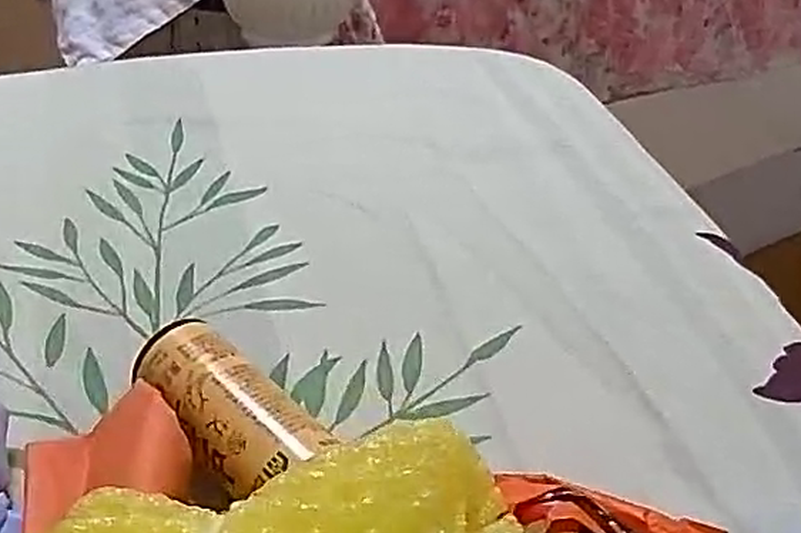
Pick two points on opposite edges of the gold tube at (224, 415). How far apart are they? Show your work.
Actual size ≈ 2.0 cm
Edges: (197, 446), (262, 373)
Apparent size = sqrt((262 - 197)^2 + (446 - 373)^2) = 98 px
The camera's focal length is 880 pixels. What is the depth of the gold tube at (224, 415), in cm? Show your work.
Depth = focal length * actual size / apparent size = 880 * 2.0 / 98 = 18.0 cm
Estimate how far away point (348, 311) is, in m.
0.233
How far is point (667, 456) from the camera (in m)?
0.201
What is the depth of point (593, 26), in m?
0.744
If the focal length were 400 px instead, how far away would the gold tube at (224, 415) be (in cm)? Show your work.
Depth = focal length * actual size / apparent size = 400 * 2.0 / 98 = 8.2 cm
